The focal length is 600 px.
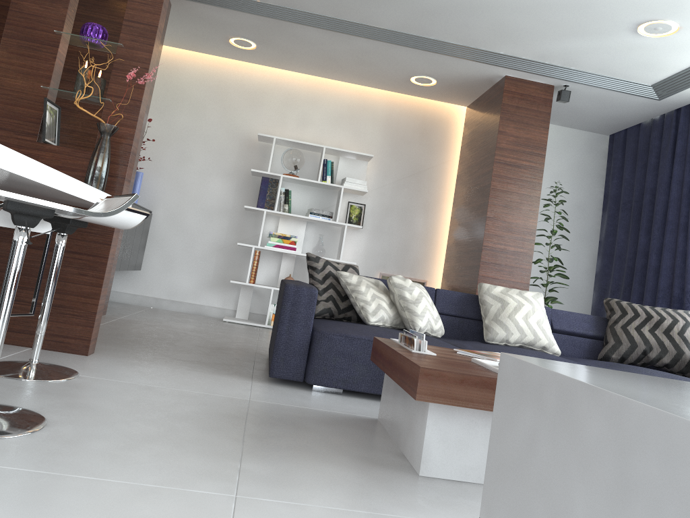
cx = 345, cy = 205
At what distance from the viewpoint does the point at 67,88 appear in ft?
13.8

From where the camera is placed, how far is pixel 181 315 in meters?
5.49

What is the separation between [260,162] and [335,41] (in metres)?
1.55

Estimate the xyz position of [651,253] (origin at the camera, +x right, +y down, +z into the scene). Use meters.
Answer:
(2.74, 0.42, 5.31)

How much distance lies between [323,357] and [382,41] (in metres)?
2.94

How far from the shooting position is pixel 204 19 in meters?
5.11

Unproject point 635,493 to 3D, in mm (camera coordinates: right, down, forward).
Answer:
(208, 206, 426)

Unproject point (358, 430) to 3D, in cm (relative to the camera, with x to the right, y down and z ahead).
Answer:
(5, 87, 229)

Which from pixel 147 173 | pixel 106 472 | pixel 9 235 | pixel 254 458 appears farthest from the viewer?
pixel 147 173

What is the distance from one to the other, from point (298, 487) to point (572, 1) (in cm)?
344

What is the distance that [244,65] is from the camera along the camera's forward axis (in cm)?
612

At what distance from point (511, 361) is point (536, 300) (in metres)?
3.43

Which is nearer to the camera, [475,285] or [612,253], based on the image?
[475,285]

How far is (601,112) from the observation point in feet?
18.9

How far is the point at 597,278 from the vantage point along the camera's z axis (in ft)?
20.2

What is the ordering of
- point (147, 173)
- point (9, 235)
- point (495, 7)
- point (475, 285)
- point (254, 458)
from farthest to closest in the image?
point (147, 173)
point (475, 285)
point (495, 7)
point (9, 235)
point (254, 458)

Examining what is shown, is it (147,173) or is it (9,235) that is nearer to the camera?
(9,235)

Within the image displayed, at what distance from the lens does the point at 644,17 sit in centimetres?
388

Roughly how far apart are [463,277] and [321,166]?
1.71 m

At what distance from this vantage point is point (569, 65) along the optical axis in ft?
15.7

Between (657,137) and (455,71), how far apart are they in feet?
6.70

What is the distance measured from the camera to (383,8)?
14.3ft

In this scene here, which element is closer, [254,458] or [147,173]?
[254,458]
